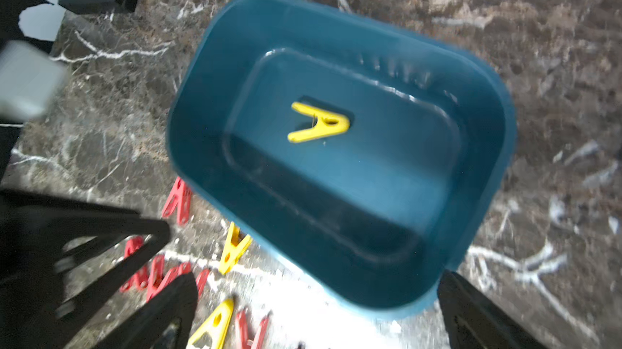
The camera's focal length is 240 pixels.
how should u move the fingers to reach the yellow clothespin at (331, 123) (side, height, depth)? Right 1.4 centimeters, up 0.2 centimeters, forward 15.1 centimeters
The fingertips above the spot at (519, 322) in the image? Yes
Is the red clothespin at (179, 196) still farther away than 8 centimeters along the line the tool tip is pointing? Yes
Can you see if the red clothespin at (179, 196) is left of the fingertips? Yes
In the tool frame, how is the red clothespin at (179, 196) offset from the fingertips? Left 15.2 centimeters, down 8.2 centimeters, forward 15.5 centimeters
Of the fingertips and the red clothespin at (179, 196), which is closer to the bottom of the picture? The fingertips
